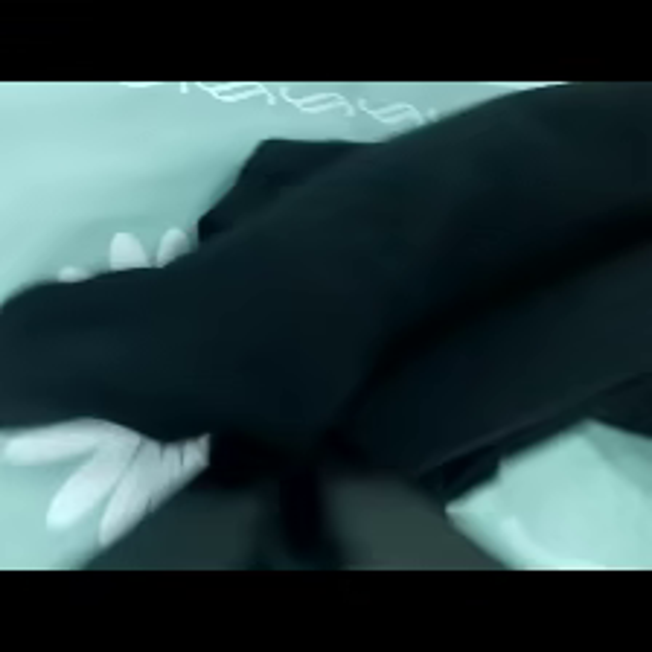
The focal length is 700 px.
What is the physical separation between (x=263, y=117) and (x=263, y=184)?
1.10 inches

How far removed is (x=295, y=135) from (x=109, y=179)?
0.075m

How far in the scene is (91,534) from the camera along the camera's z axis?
0.827 feet

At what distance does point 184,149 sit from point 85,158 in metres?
0.036

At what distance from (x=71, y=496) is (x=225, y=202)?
120mm

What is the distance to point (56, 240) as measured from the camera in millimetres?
239

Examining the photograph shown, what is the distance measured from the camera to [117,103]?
0.246 m

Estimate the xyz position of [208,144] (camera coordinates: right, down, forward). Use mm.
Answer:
(-36, -72, 261)

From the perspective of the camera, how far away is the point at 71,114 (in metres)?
0.240

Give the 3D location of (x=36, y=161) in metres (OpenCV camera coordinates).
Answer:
(-0.090, -0.059, 0.236)

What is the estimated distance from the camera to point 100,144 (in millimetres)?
245

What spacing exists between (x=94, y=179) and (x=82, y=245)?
24mm

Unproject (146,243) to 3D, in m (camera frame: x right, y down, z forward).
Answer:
(-0.057, -0.034, 0.253)

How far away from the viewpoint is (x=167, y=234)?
25.5cm

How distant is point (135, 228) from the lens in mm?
250

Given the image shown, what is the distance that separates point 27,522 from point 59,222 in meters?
0.105

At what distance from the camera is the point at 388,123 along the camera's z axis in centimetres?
29.2

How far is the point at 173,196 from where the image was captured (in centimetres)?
25.6
